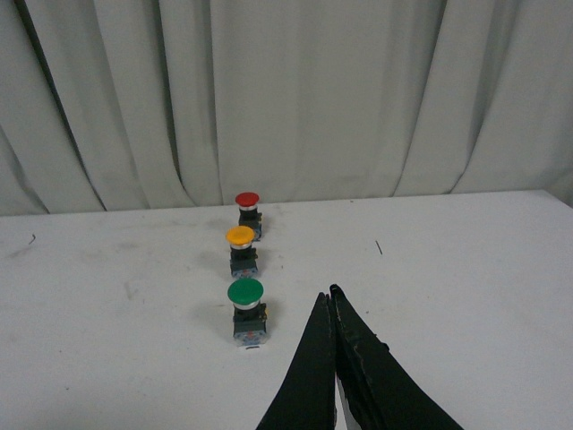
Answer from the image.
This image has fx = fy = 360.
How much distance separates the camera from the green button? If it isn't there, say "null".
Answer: 38.0 centimeters.
